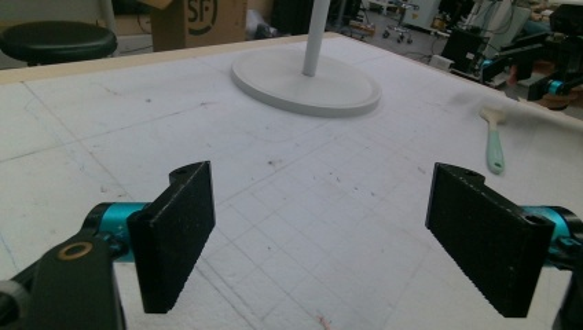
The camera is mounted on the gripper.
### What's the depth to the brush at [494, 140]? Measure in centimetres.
Approx. 36.9 cm

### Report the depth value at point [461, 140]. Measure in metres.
Approx. 0.361 m

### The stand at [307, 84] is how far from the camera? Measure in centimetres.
Approx. 39.0 cm

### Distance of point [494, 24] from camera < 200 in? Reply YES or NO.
YES

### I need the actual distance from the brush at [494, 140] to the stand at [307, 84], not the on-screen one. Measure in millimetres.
Approx. 246 mm

